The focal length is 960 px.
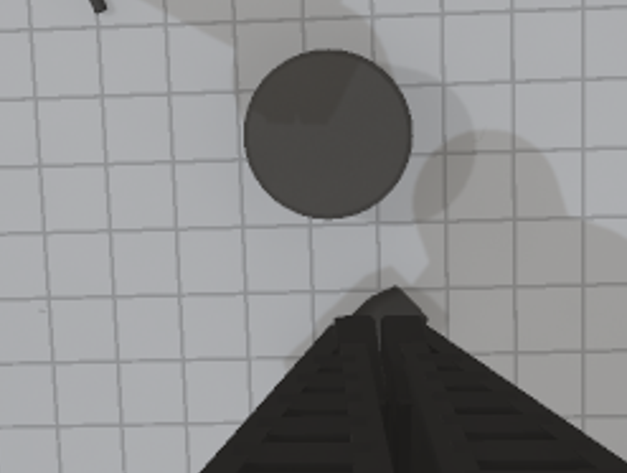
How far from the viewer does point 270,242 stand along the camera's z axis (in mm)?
223

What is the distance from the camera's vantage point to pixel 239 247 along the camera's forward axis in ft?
0.735

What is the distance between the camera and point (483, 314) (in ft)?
0.734

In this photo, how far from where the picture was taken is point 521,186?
0.219 metres

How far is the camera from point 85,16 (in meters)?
0.218

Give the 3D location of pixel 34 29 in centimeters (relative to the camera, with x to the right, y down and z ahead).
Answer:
(-6.4, -4.7, 21.9)

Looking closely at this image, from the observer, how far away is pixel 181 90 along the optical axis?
0.720ft

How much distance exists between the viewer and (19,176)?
0.735 feet

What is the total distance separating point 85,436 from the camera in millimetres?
232

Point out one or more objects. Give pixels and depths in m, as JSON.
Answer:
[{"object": "cylinder", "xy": [328, 133], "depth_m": 0.199}]

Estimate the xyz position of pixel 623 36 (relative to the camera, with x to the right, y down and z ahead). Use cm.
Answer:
(6.9, -4.4, 21.3)
